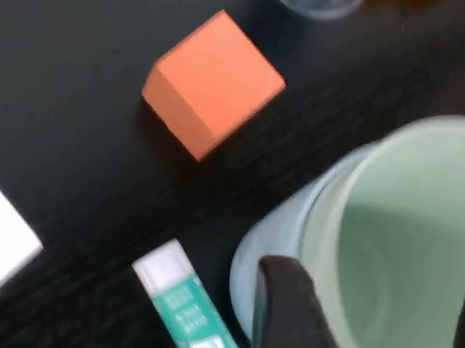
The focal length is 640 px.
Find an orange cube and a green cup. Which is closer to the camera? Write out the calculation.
Orange cube: at (215, 80), depth ≈ 26.3 cm
Green cup: at (406, 231), depth ≈ 23.2 cm
Depths: 23.2 < 26.3
Answer: green cup
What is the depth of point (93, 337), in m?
0.26
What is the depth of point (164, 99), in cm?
27.9
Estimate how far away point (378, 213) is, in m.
0.24
